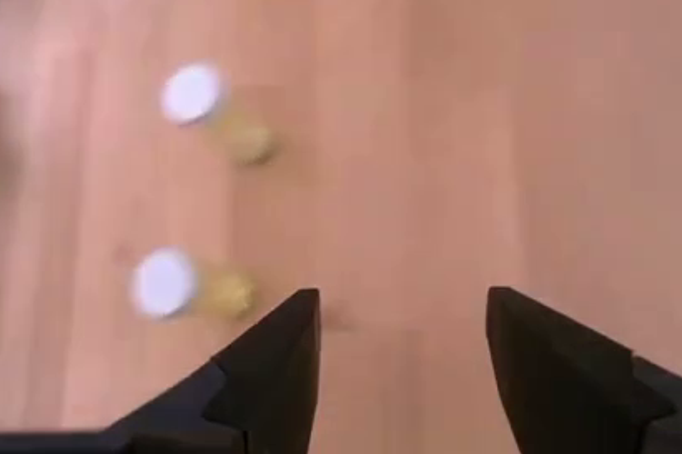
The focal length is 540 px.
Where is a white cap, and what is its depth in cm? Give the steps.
Pixel: (167, 273)
Endpoints: (139, 308), (188, 259)
Span in the image = √((188 − 139)² + (308 − 259)²) = 69 px
Physical span ≈ 2.7 cm
Depth = focal length × physical span / span in the image = 540 × 2.7 / 69 = 21.1 cm
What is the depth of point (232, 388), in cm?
6.6
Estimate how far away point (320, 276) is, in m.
0.247
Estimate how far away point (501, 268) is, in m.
0.226
